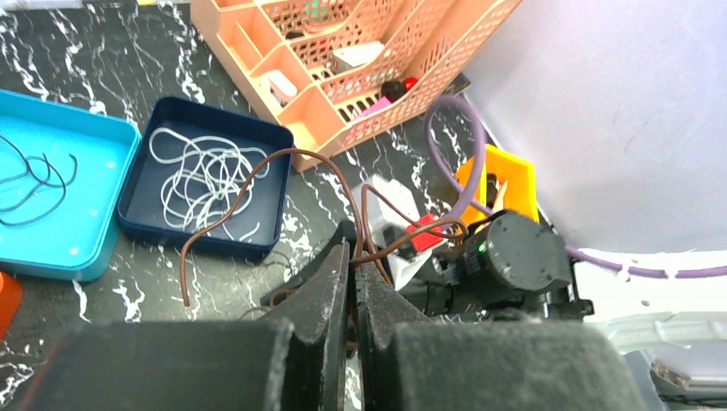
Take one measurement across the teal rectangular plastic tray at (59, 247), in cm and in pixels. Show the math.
Physical span ~ 19.6 cm
Opposite edges: (34, 275), (72, 107)
Span in the image = sqrt((72 - 34)**2 + (275 - 107)**2) = 172 px
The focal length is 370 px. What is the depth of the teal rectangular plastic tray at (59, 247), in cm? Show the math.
Distance = focal length * physical span / span in the image = 370 * 19.6 / 172 = 42.2 cm
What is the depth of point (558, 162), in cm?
74.2
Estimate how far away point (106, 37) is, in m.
0.54
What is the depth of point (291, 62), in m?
0.55
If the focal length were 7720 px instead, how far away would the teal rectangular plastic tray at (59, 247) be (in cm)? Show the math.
Distance = focal length * physical span / span in the image = 7720 * 19.6 / 172 = 879.7 cm
